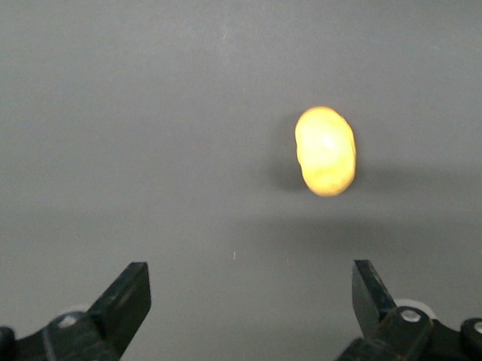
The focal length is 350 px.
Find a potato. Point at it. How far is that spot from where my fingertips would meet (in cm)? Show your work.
Where the fingertips would meet: at (252, 283), depth ~ 16.4 cm
Potato: at (325, 151), depth ~ 35.2 cm
Forward = object depth - fingertip depth = 35.2 - 16.4 = 18.8 cm
Right of the fingertips ~ 6.2 cm
Down from the fingertips ~ -6.3 cm
Straight-line distance = sqrt(forward**2 + right**2 + down**2) = sqrt(18.8**2 + 6.2**2 + (-6.3)**2) = 20.8 cm
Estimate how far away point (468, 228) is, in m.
0.418
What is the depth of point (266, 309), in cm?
44.9
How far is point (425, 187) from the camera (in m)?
0.412
